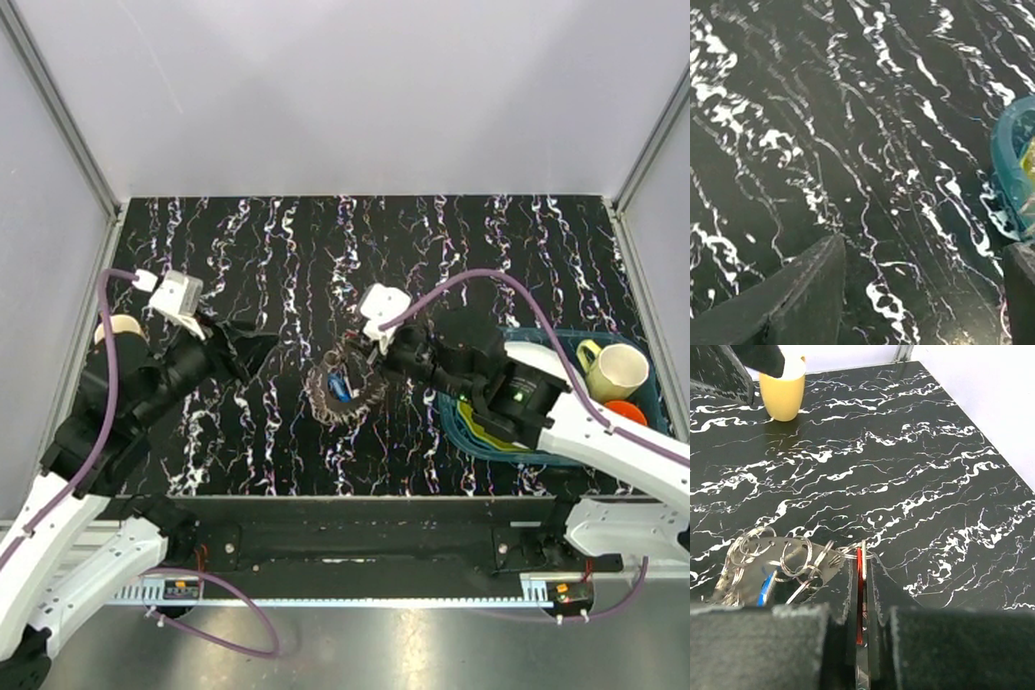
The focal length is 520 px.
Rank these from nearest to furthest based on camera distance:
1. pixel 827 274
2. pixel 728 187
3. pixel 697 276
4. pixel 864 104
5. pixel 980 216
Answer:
pixel 827 274 → pixel 697 276 → pixel 728 187 → pixel 980 216 → pixel 864 104

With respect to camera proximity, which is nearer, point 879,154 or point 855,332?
point 855,332

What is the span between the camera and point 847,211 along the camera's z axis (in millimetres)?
514

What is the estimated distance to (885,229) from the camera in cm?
51.2

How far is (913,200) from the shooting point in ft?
1.77

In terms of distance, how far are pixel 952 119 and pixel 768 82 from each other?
218 mm

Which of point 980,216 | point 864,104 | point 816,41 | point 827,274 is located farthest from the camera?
point 816,41

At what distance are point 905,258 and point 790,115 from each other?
0.20 metres

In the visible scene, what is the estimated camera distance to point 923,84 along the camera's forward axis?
2.106ft

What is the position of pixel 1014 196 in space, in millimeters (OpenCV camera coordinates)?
(148, 24, 485)

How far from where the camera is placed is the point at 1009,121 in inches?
20.55

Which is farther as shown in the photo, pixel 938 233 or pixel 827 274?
pixel 938 233

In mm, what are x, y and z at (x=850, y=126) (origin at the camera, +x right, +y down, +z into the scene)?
(-12, -50, 575)

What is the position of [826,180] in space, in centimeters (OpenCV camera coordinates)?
(-3.5, 0.9, 52.8)

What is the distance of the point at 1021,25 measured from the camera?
0.77m

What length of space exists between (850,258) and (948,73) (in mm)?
304

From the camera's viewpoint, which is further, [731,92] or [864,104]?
[864,104]

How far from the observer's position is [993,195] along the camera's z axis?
22.44 inches

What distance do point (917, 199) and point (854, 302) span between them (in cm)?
13.5

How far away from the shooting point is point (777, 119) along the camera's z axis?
0.56 m

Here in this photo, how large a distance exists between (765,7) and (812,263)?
0.58m

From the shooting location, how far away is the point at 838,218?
0.51 meters

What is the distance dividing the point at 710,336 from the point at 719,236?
406 millimetres
